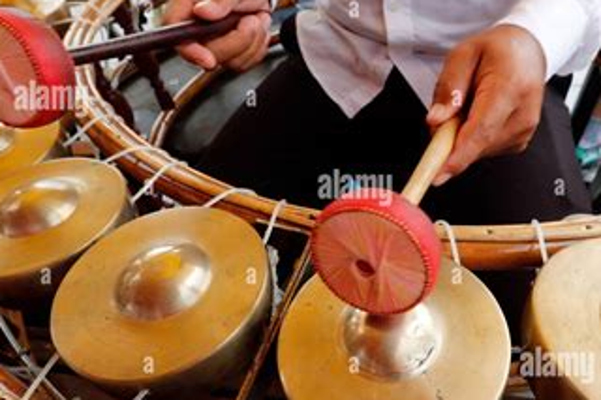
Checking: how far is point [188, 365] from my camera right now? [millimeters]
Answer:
I'd say 531mm.
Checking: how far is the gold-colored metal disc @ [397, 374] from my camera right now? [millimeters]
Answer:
I'd say 519mm.
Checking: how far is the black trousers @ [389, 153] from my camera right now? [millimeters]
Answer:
I'd say 941mm.
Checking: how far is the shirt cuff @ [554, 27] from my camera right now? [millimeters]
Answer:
I'd say 708mm.
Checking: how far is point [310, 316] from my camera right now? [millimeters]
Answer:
I'd say 561mm.
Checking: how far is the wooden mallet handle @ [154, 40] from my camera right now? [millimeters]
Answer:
I'd say 671mm.
